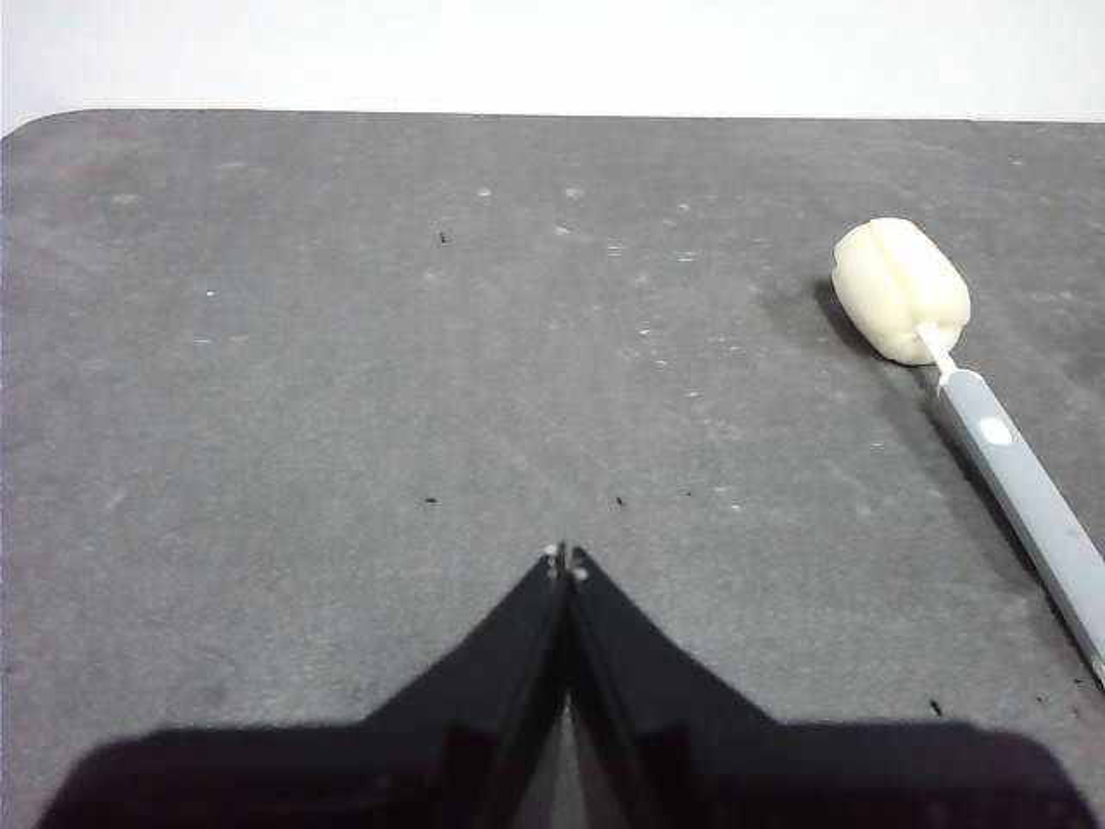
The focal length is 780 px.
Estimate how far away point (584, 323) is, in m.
0.413
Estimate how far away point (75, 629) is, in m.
0.245
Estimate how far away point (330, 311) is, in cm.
41.0
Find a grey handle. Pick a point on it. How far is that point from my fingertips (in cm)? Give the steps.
Where the fingertips would meet: pixel (571, 604), depth ≈ 12.3 cm
Grey handle: pixel (1067, 562), depth ≈ 26.9 cm
Ahead = object depth - fingertip depth = 26.9 - 12.3 = 14.6 cm
Right of the fingertips ≈ 17.1 cm
Down from the fingertips ≈ 2.1 cm
Straight-line distance = √(ahead² + right² + down²) = √(14.6² + 17.1² + 2.1²) = 22.6 cm
